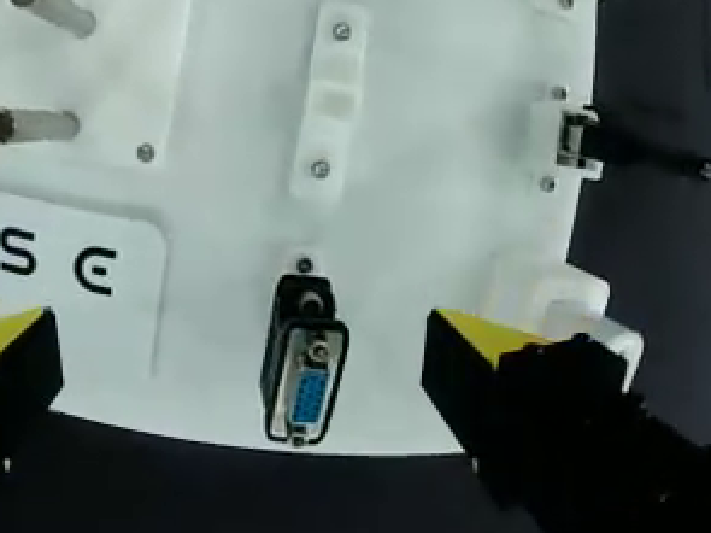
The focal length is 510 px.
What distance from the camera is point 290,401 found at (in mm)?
118

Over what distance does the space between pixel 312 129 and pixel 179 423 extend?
10.8cm

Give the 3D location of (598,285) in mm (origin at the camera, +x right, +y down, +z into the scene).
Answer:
(75, 10, 146)

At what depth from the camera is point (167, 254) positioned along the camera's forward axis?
147 millimetres

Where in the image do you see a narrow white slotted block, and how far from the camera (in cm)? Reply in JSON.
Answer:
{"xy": [336, 92], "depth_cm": 13.9}

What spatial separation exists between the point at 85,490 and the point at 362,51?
193 mm

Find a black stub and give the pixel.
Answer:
[637,157]

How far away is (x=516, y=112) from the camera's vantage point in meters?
0.158

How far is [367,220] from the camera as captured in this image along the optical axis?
15.7 centimetres

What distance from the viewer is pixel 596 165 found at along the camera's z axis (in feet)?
0.492

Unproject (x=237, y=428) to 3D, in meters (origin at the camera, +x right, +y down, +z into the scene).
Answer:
(-0.038, 0.058, 0.169)

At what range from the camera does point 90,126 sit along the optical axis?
0.125 metres

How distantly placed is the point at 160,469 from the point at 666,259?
0.225m

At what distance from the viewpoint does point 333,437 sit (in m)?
0.178

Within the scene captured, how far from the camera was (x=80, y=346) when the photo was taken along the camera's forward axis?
148 millimetres

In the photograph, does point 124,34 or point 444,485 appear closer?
point 124,34

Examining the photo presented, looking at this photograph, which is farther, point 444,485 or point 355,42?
point 444,485

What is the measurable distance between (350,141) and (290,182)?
0.022m

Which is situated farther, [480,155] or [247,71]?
[480,155]
